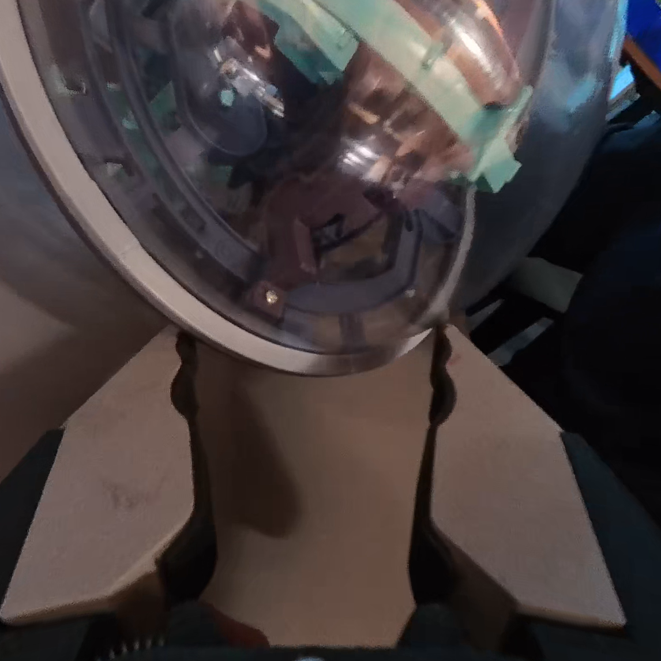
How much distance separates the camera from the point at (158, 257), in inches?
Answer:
3.9 inches
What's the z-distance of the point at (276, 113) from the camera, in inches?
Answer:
3.7 inches
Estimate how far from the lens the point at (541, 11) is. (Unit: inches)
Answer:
4.0 inches
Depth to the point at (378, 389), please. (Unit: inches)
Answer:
8.4 inches
